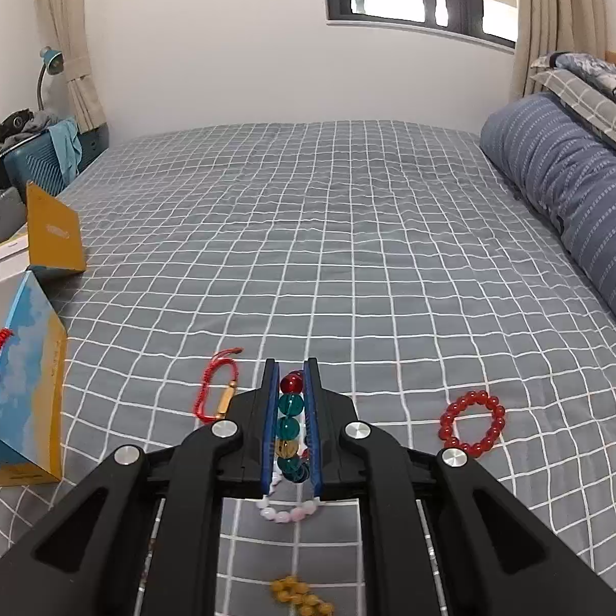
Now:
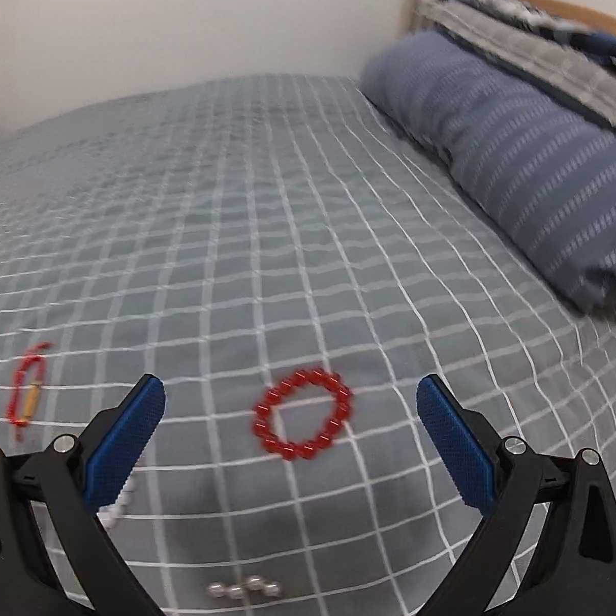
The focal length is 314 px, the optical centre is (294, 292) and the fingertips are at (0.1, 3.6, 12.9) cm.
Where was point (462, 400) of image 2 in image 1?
[571, 424]
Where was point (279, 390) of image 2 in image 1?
[457, 406]
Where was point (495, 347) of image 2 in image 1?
[595, 389]
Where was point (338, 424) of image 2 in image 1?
[497, 433]
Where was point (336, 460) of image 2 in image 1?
[494, 459]
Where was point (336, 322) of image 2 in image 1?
[491, 358]
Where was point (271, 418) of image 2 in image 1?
[452, 426]
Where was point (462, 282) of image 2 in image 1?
[572, 335]
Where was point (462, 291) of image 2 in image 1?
[573, 343]
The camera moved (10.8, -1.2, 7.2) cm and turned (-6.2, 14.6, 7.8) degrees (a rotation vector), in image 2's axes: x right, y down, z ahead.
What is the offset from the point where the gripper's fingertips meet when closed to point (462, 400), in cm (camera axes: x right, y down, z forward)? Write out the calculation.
Match in image 1: (571, 424)
Lens distortion: too large to triangulate
Depth by eye ~ 22.0 cm
Right of the camera ~ 13.8 cm
Down from the camera ~ 8.9 cm
Offset = (right, down, depth) - fingertips = (13.8, 8.9, 22.0) - (0.1, 3.6, 12.9) = (13.7, 5.3, 9.1) cm
If I closed now, would that point be between the fingertips? no
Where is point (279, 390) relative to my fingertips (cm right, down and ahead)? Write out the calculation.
Match in image 1: (457, 406)
Lens distortion: too large to triangulate
Depth by eye ~ 23.2 cm
Right of the camera ~ -1.1 cm
Down from the camera ~ 7.5 cm
Offset = (right, down, depth) - fingertips = (-1.1, 7.5, 23.2) - (0.1, 3.6, 12.9) = (-1.2, 3.9, 10.3) cm
If I closed now, would that point be between the fingertips? no
